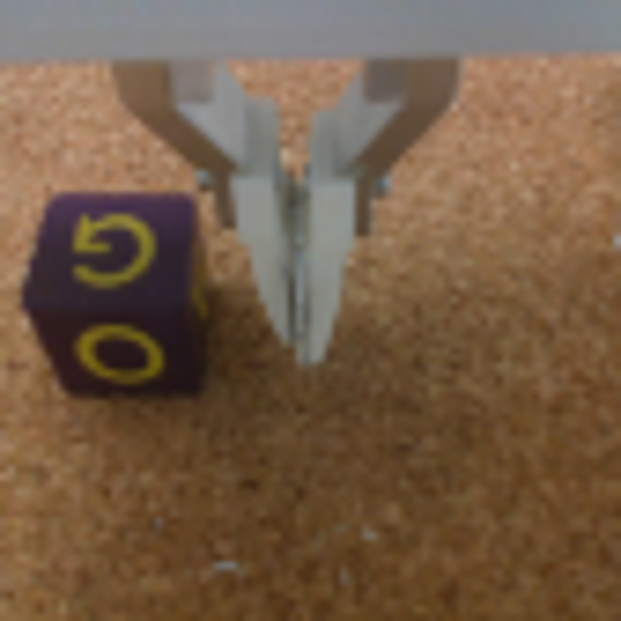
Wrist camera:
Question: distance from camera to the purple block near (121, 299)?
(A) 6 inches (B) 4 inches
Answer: A

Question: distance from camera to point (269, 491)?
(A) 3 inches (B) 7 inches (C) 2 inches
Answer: B

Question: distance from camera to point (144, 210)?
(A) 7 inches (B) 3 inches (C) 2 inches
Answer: A

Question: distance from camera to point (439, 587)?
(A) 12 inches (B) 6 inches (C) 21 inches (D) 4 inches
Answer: B

